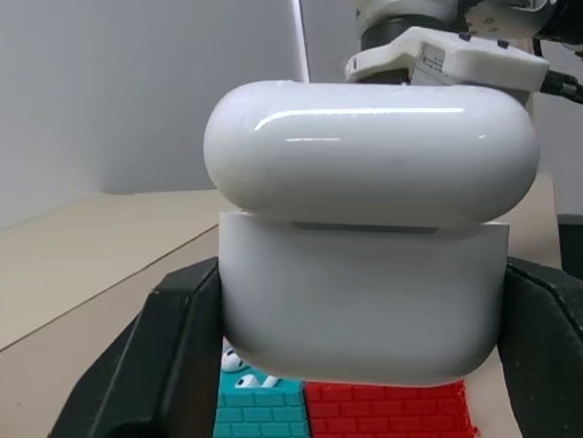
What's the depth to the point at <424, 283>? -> 0.085 m
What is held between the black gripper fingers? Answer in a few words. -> a glossy white earbud case
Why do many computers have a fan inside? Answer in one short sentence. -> The fan moves air to keep the parts from overheating.
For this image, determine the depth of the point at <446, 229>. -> 0.084 m
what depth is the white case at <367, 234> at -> 0.086 m
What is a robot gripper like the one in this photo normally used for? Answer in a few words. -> grasping and holding objects
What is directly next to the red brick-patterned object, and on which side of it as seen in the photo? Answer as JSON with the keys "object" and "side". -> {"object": "teal brick-patterned container", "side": "left"}
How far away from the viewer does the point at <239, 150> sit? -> 0.076 m
